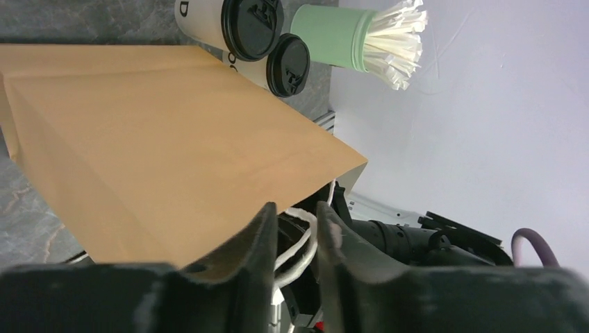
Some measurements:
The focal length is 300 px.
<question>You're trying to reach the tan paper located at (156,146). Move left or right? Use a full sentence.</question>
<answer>In this image, the tan paper located at (156,146) sits on the gripper's left.</answer>
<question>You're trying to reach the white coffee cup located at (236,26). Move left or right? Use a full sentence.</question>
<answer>In this image, the white coffee cup located at (236,26) sits on the gripper's left.</answer>
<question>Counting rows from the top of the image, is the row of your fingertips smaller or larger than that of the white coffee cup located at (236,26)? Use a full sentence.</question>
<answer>The row number is larger for the fingertips.</answer>
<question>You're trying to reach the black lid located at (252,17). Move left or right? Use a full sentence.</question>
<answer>In this image, the black lid located at (252,17) sits on the gripper's left.</answer>
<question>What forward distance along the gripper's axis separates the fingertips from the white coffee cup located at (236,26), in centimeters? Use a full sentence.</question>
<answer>Ignoring sideways offset, the white coffee cup located at (236,26) is ahead of the fingertips along the approach axis by 24cm.</answer>
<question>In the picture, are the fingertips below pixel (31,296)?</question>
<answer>No.</answer>
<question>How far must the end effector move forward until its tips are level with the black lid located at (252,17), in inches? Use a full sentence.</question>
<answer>Only counting the approach direction, the black lid located at (252,17) is forward of the fingertip plane by 10in.</answer>
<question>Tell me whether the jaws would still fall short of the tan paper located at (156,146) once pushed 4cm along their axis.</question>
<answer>Yes.</answer>
